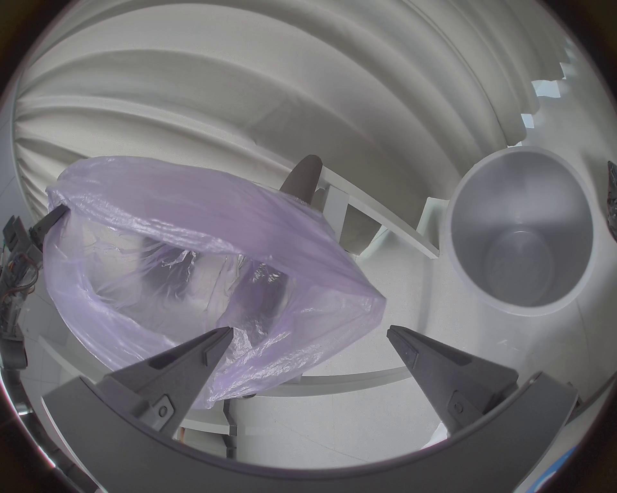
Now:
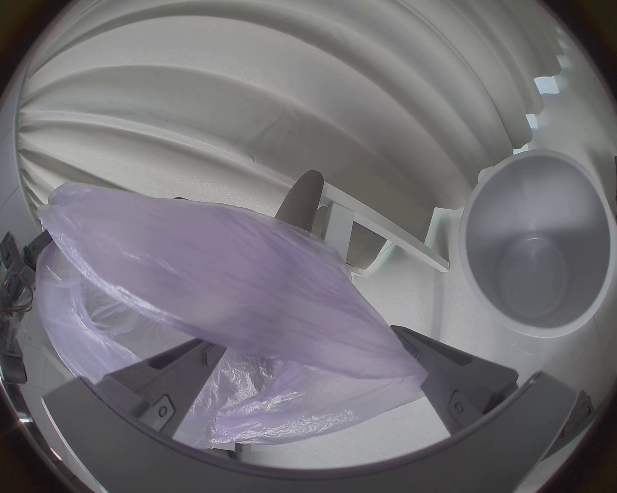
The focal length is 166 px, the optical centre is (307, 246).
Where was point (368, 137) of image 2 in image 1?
[366, 126]
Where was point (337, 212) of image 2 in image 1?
[334, 194]
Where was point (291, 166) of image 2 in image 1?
[292, 151]
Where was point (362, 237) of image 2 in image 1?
[356, 222]
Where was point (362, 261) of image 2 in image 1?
[356, 246]
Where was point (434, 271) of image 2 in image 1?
[425, 258]
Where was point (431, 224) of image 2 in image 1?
[423, 213]
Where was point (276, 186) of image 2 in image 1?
[276, 171]
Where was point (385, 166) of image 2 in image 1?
[382, 154]
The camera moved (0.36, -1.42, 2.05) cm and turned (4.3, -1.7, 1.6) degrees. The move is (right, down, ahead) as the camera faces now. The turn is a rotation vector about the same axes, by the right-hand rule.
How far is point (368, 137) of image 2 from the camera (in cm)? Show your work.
In image 1: (366, 126)
Lens distortion: too large to triangulate
Depth ≈ 30.2 cm
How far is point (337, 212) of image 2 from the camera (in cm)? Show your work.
In image 1: (334, 194)
Lens distortion: small
Without the rotation = (334, 194) rotated by (-4.3, 1.7, -1.6) degrees = (337, 206)
Parallax in y = 206 − 212 = -6 px, too small to triangulate
Depth ≈ 22.8 cm
